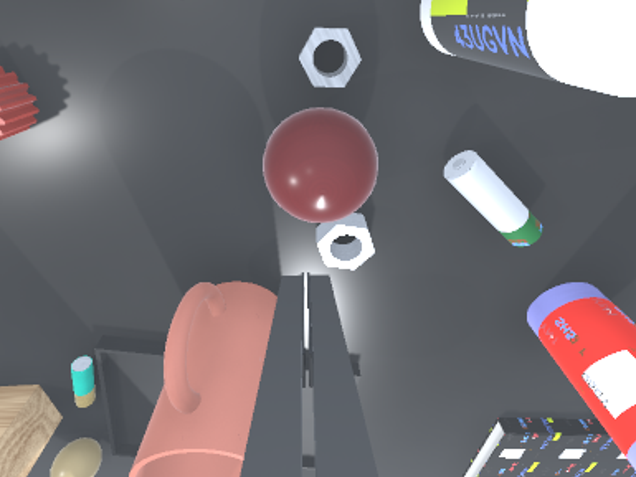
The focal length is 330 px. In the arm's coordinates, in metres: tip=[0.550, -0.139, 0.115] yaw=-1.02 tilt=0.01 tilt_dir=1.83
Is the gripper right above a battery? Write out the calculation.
Battery: pixel (493, 198)
Where the gripper would land: (305, 220)
Error right in the image ≈ 0.105 m
Error up in the image ≈ 0.000 m
Image right, in the arm's axes = (cos(yaw), sin(yaw)) = (cos(-1.02), sin(-1.02)) = (0.523, -0.852)
Image up, in the arm's axes = (-sin(yaw), cos(yaw)) = (0.852, 0.523)
Move = error right × image right + error up × image up = 0.105 × (0.523, -0.852) + 0.000 × (0.852, 0.523) = (0.055, -0.089) m
Target = tip + move = (0.550, -0.139) + (0.055, -0.089) = (0.605, -0.228) m
Distance to move = √(0.055² + (-0.089)²) = 0.105 m
Lined up (within 0.02 m)? 0.105 ≥ 0.02, so no
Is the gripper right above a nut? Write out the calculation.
Nut: pixel (344, 251)
Where the gripper would land: (305, 220)
Error right in the image ≈ 0.025 m
Error up in the image ≈ -0.046 m
Image right, in the arm's axes = (cos(yaw), sin(yaw)) = (cos(-1.02), sin(-1.02)) = (0.523, -0.852)
Image up, in the arm's axes = (-sin(yaw), cos(yaw)) = (0.852, 0.523)
Move = error right × image right + error up × image up = 0.025 × (0.523, -0.852) + (-0.046) × (0.852, 0.523) = (-0.026, -0.045) m
Target = tip + move = (0.550, -0.139) + (-0.026, -0.045) = (0.524, -0.184) m
Distance to move = √((-0.026)² + (-0.045)²) = 0.052 m
Lined up (within 0.02 m)? 0.052 ≥ 0.02, so no
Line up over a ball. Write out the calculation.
Ball: pixel (321, 165)
Where the gripper would land: (305, 220)
Error right in the image ≈ 0.007 m
Error up in the image ≈ 0.036 m
Image right, in the arm's axes = (cos(yaw), sin(yaw)) = (cos(-1.02), sin(-1.02)) = (0.523, -0.852)
Image up, in the arm's axes = (-sin(yaw), cos(yaw)) = (0.852, 0.523)
Move = error right × image right + error up × image up = 0.007 × (0.523, -0.852) + 0.036 × (0.852, 0.523) = (0.034, 0.013) m
Target = tip + move = (0.550, -0.139) + (0.034, 0.013) = (0.584, -0.126) m
Distance to move = √(0.034² + 0.013²) = 0.036 m
Lined up before moving (within 0.02 m)? 0.036 ≥ 0.02, so no
